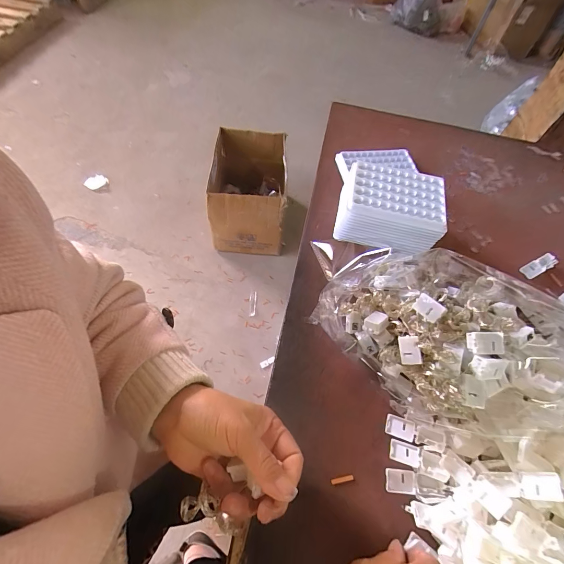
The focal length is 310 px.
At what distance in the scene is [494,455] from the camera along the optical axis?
0.995ft

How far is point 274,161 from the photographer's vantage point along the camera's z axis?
52.01 inches

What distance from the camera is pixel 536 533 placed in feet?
0.79

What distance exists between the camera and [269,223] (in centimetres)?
110.7

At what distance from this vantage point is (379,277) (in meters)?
0.43

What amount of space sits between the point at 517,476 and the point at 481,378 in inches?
3.40

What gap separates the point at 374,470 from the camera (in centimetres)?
30.4

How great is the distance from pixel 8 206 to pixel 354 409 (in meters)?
0.34

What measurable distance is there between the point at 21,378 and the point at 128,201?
4.543 ft

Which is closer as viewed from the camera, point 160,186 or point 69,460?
point 69,460

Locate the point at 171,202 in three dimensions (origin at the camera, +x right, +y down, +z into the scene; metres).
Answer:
(-0.507, -0.364, 1.410)

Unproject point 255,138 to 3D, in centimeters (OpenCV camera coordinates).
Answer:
(-10.8, -57.9, 123.6)

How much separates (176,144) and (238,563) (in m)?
1.68

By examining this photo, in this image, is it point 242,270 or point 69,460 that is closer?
point 69,460

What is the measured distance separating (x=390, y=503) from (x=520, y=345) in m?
0.21

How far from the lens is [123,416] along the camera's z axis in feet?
0.92

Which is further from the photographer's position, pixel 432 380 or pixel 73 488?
pixel 432 380

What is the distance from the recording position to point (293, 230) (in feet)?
4.66

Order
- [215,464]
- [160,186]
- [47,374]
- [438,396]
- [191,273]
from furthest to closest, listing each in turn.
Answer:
[160,186], [191,273], [438,396], [215,464], [47,374]

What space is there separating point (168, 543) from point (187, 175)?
55.69 inches

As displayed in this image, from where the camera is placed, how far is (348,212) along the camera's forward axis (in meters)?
0.39

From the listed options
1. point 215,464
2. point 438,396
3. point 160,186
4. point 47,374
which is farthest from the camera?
point 160,186

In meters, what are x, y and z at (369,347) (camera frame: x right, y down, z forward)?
(0.098, 0.073, 0.345)
